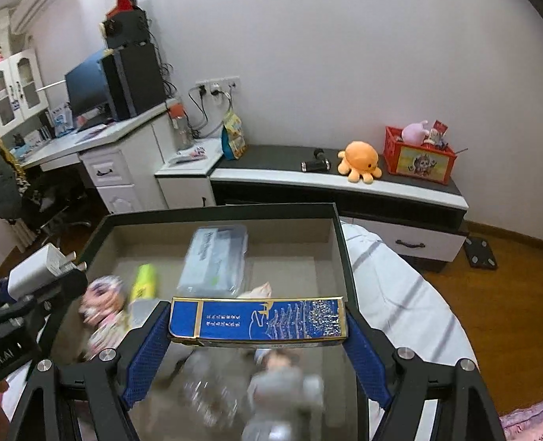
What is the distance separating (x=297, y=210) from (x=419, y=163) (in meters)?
0.956

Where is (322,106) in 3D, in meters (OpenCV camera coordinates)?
(0.255, -0.565, 1.090)

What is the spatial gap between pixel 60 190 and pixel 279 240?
176.8cm

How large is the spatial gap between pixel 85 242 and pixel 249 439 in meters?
1.851

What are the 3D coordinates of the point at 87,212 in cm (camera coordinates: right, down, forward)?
(-156.9, -11.1, 166.0)

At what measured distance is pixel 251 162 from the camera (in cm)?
112.1

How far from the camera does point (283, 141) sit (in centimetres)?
125.1

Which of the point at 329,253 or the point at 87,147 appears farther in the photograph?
the point at 87,147

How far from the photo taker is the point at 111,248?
26.3 cm

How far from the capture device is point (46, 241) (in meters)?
1.384

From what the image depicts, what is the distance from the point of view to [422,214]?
0.914 metres

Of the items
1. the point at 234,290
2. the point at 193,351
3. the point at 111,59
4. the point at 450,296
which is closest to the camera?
the point at 193,351

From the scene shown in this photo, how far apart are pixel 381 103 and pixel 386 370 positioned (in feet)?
4.042

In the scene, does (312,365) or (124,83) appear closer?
(312,365)

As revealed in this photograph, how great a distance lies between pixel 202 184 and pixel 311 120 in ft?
2.041

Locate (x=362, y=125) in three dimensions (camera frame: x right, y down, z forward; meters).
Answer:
(0.458, -0.481, 1.098)

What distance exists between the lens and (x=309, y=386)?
122 mm

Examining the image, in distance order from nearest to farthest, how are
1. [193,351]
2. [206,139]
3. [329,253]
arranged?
[193,351] → [329,253] → [206,139]

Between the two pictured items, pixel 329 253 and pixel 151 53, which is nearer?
pixel 329 253

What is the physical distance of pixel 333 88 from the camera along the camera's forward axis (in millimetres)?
1017

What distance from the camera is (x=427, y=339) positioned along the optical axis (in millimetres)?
172

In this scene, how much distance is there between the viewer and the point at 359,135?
1.132m

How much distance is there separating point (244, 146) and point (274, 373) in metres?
1.238
